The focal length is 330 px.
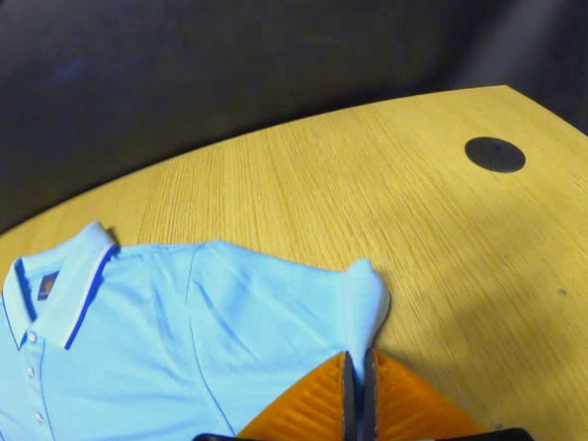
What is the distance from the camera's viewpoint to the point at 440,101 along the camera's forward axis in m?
0.311

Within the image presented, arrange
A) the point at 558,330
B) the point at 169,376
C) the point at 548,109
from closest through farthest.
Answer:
the point at 558,330, the point at 169,376, the point at 548,109

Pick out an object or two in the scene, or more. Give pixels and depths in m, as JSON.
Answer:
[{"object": "shirt", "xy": [121, 352], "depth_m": 0.170}, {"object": "round black cap", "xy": [495, 154], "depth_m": 0.232}]

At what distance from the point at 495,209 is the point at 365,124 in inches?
6.42

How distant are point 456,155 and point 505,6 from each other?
0.954ft

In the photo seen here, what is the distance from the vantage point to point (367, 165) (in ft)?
0.830

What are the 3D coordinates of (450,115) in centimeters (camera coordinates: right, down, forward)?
(16.0, -12.8, 28.7)

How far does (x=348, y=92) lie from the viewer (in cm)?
32.4

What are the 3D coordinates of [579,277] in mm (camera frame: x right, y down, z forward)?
(181, 43, 139)

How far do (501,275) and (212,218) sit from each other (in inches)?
8.39

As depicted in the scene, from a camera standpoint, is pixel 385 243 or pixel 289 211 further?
pixel 289 211

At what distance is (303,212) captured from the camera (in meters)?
0.231

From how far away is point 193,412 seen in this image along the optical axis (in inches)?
5.53

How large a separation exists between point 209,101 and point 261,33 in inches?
3.63

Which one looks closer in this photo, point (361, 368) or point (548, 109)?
point (361, 368)

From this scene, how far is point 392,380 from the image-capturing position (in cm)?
10.7

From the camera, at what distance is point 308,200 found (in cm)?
23.9

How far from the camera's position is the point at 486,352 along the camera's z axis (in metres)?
0.131
